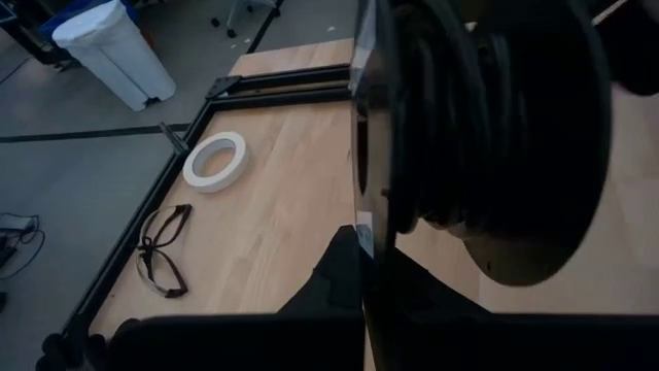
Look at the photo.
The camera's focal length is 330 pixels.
> From where this photo was taken, how far away is point column 93, row 153, in m?
2.28 m
> From where this photo was taken, how far away is point column 445, row 281, in m?
0.34 m
> From where this photo was taken, how far away is point column 273, row 17, in m?
2.68 m
> From where this photo was taken, how far away is point column 218, row 120, in m?
0.63 m
> From where this photo was taken, how far away is point column 39, row 277, in m?
1.72 m
> From where this photo was taken, how far away is point column 107, row 51, in m?
2.04 m
> Looking at this photo, what's the depth of point column 252, row 220, in m?
0.46 m
